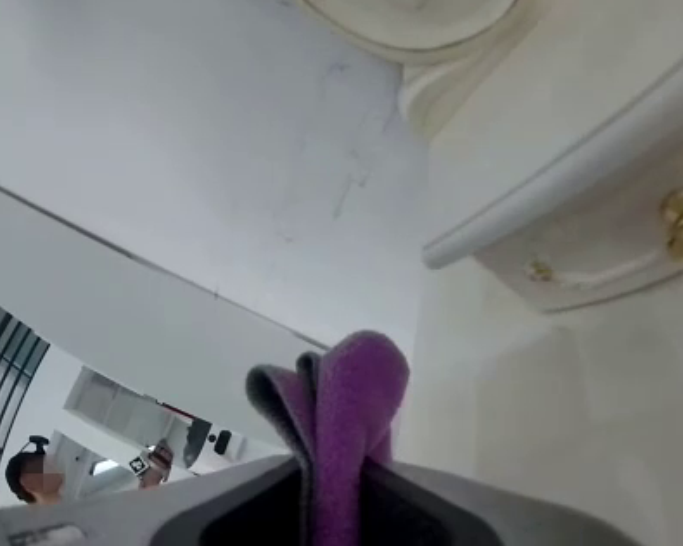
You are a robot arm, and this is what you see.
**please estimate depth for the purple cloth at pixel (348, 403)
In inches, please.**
Roughly 3.5 in.

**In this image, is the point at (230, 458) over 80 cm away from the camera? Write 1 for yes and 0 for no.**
1

